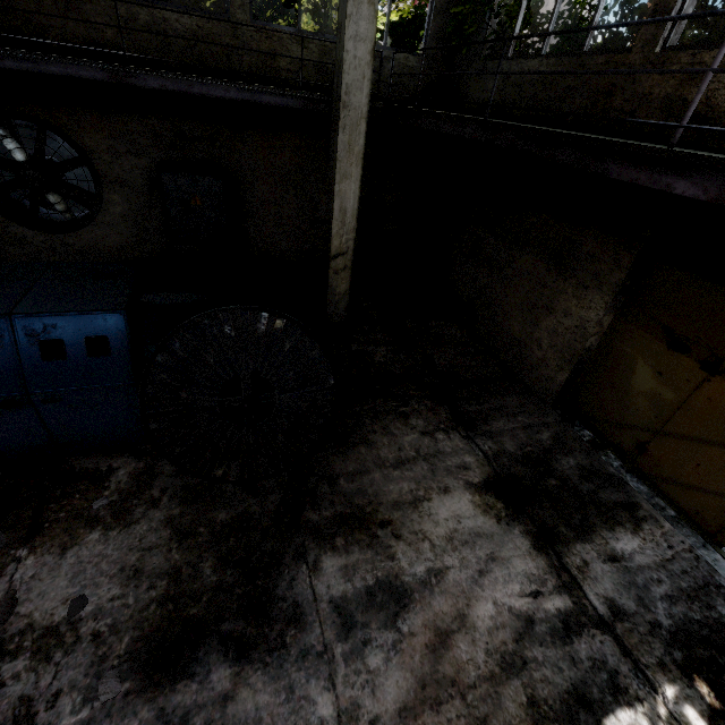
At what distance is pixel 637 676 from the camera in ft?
11.3

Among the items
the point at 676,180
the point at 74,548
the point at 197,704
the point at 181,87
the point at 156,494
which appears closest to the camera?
the point at 676,180

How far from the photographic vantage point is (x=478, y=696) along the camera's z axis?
10.4ft

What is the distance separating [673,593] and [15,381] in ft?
25.1

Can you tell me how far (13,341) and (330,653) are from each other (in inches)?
176

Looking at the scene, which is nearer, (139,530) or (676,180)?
(676,180)

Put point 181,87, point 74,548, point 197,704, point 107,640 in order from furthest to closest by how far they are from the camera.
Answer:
point 181,87 > point 74,548 > point 107,640 > point 197,704

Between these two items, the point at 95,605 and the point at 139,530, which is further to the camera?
the point at 139,530

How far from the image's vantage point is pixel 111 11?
6.27m

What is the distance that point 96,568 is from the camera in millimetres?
3629

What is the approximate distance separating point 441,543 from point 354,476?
1.34m

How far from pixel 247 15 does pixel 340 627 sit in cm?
984

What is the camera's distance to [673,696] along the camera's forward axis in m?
3.35

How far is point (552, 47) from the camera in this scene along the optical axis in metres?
9.81

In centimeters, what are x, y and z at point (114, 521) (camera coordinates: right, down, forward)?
(-274, 176, 402)

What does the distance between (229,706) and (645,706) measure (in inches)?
144

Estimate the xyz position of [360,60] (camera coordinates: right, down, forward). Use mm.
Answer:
(-25, -4434, 5324)

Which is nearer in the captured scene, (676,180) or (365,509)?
(676,180)

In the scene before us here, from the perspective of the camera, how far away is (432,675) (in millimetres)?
3256

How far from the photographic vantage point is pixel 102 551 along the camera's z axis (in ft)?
12.3

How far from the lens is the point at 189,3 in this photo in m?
10.6

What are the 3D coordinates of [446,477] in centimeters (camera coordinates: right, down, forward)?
(117, 160, 503)

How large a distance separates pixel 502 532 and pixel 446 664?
1.62 metres
